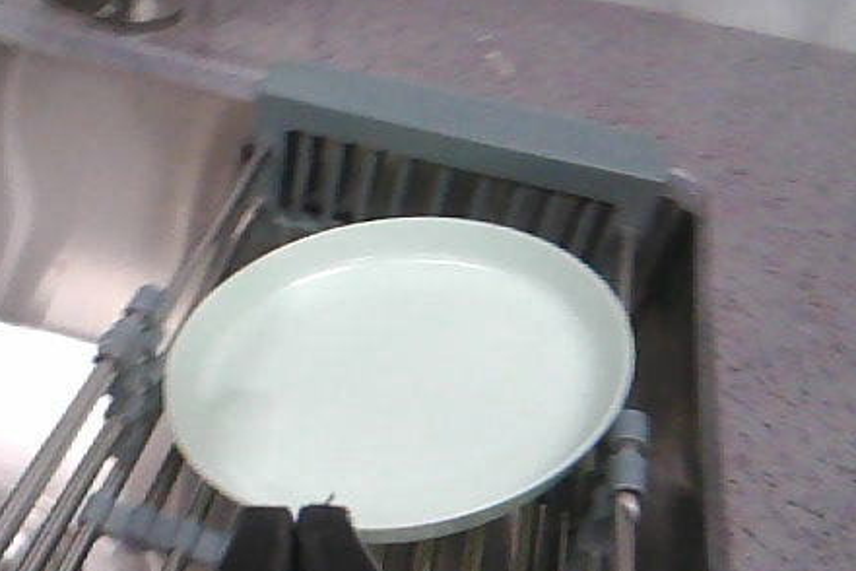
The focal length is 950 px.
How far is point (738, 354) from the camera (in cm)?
33.6
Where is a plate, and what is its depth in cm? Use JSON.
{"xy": [408, 371], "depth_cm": 38.6}
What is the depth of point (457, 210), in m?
0.44
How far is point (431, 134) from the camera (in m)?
0.42
